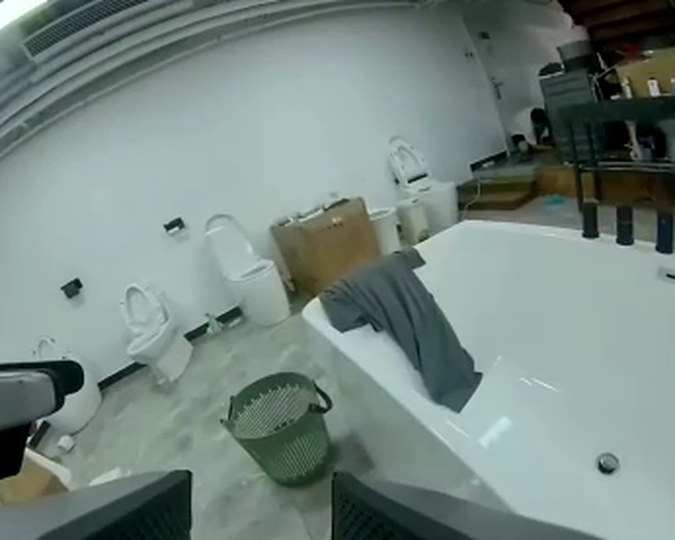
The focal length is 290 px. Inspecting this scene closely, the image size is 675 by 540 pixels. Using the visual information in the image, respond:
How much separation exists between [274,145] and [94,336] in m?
2.51

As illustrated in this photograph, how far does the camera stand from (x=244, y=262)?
2479mm

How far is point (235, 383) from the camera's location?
161.7 centimetres

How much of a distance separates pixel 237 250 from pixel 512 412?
7.379 ft

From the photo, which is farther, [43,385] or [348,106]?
[348,106]

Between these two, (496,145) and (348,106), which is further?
(496,145)

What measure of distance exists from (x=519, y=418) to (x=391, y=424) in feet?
1.83

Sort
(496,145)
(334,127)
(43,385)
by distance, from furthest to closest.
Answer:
1. (496,145)
2. (334,127)
3. (43,385)

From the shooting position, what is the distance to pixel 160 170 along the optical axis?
228.8 cm

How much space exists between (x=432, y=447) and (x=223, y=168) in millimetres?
2726

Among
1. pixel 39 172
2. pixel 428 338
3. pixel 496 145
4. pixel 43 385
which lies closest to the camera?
pixel 43 385

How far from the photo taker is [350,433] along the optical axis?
1045mm

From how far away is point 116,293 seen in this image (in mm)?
2178

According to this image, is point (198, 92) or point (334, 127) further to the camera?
point (334, 127)

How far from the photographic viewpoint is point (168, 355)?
1.93 metres

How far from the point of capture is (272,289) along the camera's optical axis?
219.7 centimetres

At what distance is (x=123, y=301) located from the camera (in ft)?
6.53

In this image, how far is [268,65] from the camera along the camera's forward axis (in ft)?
8.58

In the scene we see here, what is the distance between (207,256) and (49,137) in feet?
6.09

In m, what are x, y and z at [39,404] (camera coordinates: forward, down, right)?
(0.080, 0.056, -0.132)

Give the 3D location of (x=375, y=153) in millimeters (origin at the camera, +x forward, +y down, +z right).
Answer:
(3221, -1255, 429)

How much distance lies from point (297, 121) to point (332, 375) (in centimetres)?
266.6

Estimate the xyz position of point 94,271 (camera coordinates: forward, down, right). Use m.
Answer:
(2.074, -0.073, -2.129)
